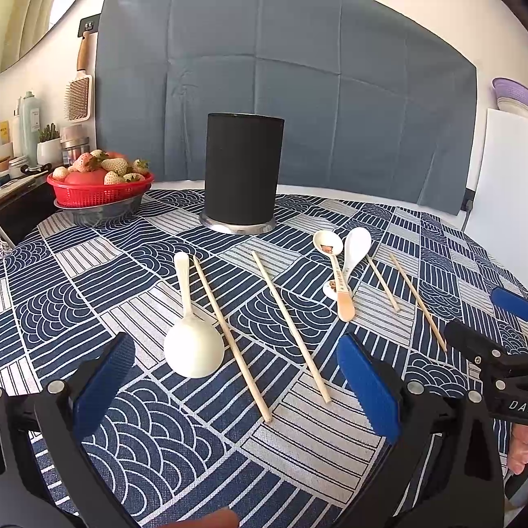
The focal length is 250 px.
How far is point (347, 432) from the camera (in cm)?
11.5
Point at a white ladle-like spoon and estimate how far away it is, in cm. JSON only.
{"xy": [193, 347], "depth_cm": 15.3}
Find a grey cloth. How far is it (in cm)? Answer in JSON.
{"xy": [376, 100], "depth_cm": 45.6}
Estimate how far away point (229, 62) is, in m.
0.418
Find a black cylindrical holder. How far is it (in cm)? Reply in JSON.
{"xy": [243, 143], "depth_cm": 28.2}
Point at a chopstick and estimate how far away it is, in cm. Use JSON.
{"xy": [321, 387], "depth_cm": 14.2}
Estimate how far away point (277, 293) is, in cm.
22.8
